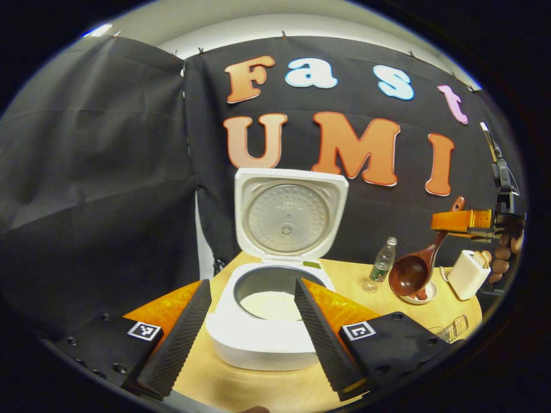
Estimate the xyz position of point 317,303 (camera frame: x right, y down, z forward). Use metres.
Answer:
(0.030, 0.072, 0.104)

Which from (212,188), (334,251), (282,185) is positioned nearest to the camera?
(282,185)

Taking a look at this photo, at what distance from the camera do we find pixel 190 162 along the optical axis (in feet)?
3.057

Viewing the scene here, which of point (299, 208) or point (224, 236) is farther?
point (224, 236)

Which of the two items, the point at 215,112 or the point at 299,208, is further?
the point at 215,112

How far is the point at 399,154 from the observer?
22.29 inches

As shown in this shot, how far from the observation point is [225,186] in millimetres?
991

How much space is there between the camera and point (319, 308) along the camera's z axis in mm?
97

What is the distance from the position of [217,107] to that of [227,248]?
3.130 feet

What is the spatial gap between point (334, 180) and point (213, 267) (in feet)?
3.616

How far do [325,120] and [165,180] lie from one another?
2.526ft

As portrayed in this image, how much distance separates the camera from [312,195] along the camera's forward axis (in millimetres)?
379

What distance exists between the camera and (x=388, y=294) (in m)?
0.477

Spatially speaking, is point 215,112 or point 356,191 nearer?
point 356,191

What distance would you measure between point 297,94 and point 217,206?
2.619 ft

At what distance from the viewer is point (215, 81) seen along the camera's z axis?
77.1cm

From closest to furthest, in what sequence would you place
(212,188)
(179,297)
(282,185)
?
1. (179,297)
2. (282,185)
3. (212,188)

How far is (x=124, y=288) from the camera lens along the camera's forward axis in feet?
1.659

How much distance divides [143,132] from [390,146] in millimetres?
1021

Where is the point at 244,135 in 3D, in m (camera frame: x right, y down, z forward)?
(-0.141, -0.391, 0.811)

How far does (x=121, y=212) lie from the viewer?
20.30 inches

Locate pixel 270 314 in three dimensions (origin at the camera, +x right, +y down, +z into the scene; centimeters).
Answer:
(-0.2, 30.3, 38.4)

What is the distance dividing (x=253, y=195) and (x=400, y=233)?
64.1 cm
